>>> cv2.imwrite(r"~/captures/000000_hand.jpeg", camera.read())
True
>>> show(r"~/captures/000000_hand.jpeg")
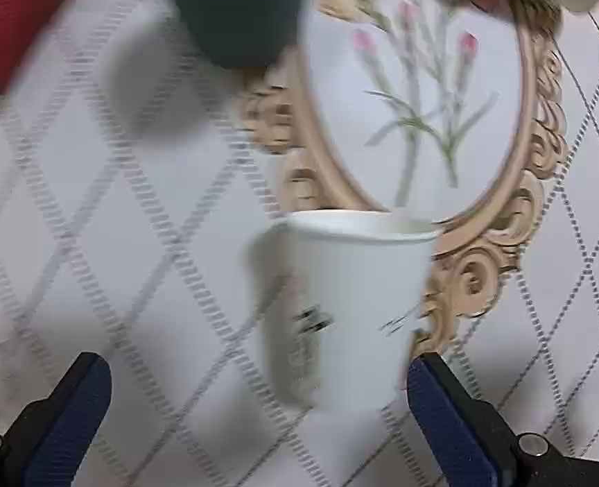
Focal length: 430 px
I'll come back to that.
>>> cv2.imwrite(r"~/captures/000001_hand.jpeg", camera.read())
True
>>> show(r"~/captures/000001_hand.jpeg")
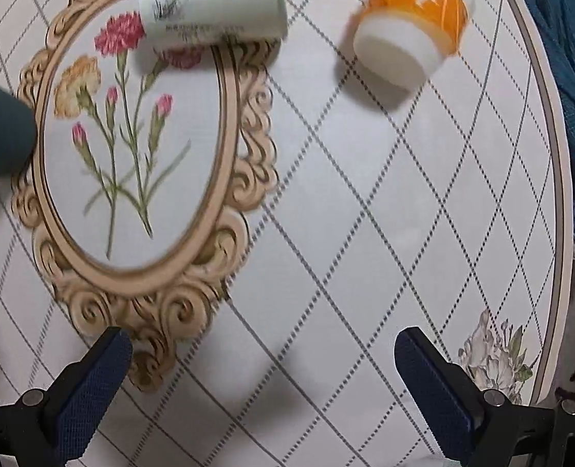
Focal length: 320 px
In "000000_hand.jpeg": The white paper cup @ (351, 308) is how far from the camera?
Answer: 19 cm from the camera.
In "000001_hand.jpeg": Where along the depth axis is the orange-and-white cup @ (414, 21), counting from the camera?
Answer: The depth is 15 cm.
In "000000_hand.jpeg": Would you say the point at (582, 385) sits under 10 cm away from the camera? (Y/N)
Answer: N
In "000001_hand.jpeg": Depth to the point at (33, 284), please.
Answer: 19 cm from the camera.
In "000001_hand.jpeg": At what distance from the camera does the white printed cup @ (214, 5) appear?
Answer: It's 15 cm away.
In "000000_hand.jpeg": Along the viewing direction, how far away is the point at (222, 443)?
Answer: Roughly 26 cm from the viewpoint.
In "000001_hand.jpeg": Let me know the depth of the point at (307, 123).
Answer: I'd estimate 21 cm.
